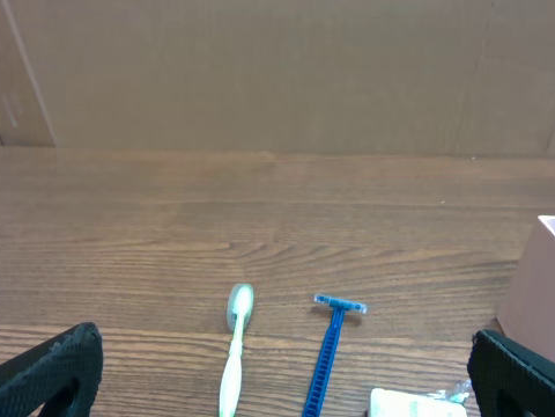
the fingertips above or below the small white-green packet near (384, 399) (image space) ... above
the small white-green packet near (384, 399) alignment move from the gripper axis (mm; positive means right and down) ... +59, +133
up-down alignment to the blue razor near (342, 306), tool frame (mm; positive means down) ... +135
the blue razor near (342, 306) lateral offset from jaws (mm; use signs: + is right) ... +44
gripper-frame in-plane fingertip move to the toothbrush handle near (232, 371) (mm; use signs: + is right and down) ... -38, +141
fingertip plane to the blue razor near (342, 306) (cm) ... 17
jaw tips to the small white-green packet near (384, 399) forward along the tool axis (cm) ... 8
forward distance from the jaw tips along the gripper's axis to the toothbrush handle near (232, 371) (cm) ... 11
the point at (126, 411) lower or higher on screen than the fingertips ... lower
